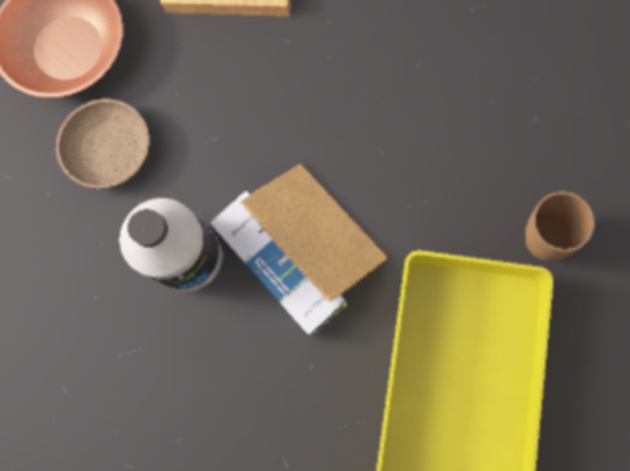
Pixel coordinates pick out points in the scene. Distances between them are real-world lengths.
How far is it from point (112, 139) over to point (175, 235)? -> Approximately 7.6 inches
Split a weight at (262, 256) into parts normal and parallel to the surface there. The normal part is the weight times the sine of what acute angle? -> Approximately 90 deg
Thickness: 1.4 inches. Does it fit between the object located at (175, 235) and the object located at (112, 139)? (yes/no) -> Yes
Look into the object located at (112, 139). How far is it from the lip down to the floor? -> Approximately 0.8 inches
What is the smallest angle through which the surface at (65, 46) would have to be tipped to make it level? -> Approximately 0 deg
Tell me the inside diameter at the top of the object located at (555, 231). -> Approximately 1.9 inches
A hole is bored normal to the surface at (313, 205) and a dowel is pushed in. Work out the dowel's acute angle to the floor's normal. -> Approximately 30 deg
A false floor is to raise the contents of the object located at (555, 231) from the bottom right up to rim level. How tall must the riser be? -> Approximately 2.9 inches
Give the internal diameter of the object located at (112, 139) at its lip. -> Approximately 3.3 inches
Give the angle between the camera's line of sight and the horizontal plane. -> Approximately 78 deg
